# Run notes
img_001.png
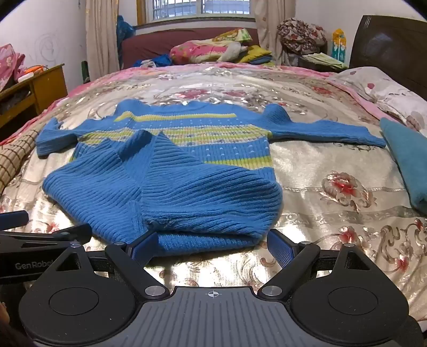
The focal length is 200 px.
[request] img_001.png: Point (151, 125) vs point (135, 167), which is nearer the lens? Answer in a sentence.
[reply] Of point (151, 125) and point (135, 167), the camera is closer to point (135, 167).
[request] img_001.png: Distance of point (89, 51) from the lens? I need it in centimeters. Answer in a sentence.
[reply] From where the picture was taken, point (89, 51) is about 160.7 cm away.
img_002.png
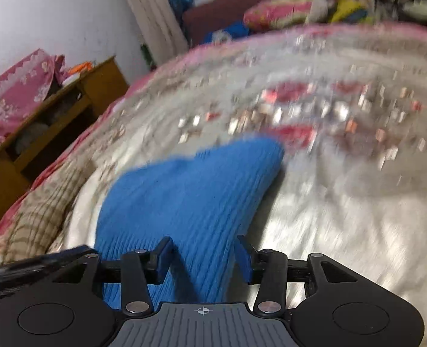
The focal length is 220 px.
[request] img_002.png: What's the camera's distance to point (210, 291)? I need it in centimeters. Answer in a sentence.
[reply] From where the picture was taken, point (210, 291) is about 14.8 cm away.
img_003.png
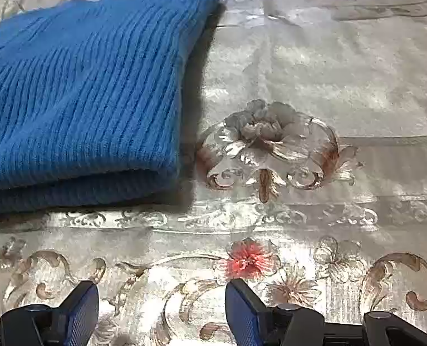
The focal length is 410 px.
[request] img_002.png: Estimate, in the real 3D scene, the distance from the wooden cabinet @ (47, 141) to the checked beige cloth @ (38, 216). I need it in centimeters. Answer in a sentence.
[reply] As the crow flies, the wooden cabinet @ (47, 141) to the checked beige cloth @ (38, 216) is 93.4 cm.
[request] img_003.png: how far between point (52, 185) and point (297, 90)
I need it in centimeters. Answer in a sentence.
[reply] The Euclidean distance from point (52, 185) to point (297, 90) measures 16.8 cm.
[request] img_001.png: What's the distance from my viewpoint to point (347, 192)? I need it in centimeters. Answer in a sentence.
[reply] Measured from the camera, point (347, 192) is 23.6 cm away.
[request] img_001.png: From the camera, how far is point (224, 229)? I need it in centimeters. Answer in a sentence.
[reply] Point (224, 229) is at a depth of 17.0 cm.
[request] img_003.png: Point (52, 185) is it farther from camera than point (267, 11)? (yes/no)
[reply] no
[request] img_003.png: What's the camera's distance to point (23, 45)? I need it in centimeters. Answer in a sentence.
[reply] The distance from the camera to point (23, 45) is 28.5 cm.
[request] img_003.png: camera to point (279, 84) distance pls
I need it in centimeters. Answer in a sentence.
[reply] Point (279, 84) sits 27.8 cm from the camera.
